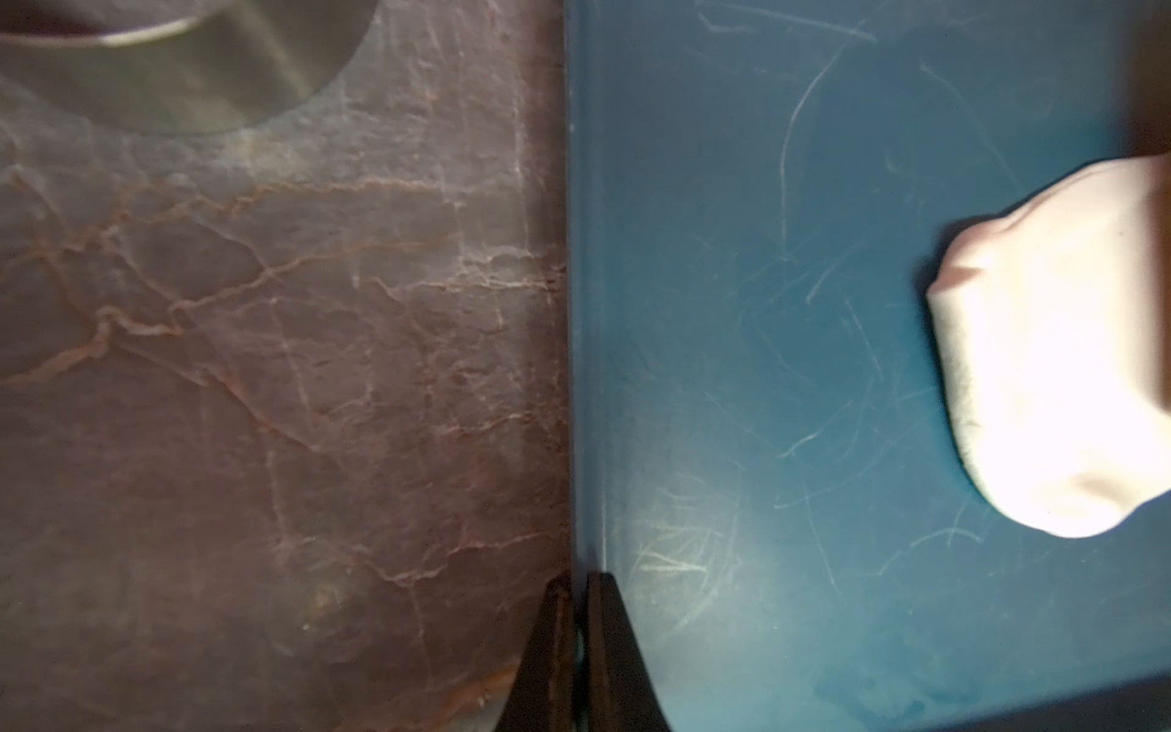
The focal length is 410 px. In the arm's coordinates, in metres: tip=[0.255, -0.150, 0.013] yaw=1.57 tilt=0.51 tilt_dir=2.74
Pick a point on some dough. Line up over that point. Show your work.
Dough: pixel (1045, 354)
Spot straight below the gripper: (578, 585)
Error right in the image: about 0.121 m
Error up in the image: about 0.051 m
Image right, in the arm's axes = (cos(yaw), sin(yaw)) = (cos(1.57), sin(1.57)) = (0.001, 1.000)
Image up, in the arm's axes = (-sin(yaw), cos(yaw)) = (-1.000, 0.001)
Move = error right * image right + error up * image up = 0.121 * (0.001, 1.000) + 0.051 * (-1.000, 0.001) = (-0.051, 0.121) m
New position = tip + move = (0.255, -0.150) + (-0.051, 0.121) = (0.204, -0.029) m
Length of the move = sqrt((-0.051)^2 + 0.121^2) = 0.131 m
Lined up to begin with (within 0.02 m)? 0.131 >= 0.02, so no
